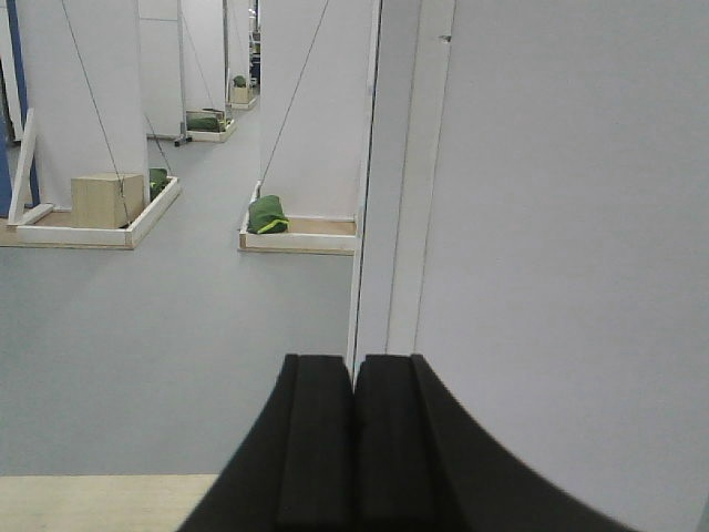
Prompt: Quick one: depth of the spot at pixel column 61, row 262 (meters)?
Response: about 2.40 meters

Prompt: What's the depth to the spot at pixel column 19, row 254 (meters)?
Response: about 2.44 meters

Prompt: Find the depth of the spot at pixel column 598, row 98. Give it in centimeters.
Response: about 50 centimeters

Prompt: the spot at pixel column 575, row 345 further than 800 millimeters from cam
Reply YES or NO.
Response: NO

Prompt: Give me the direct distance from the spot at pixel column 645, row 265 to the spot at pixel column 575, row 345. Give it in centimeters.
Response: about 11 centimeters

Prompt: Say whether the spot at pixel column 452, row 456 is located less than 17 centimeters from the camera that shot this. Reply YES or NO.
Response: YES

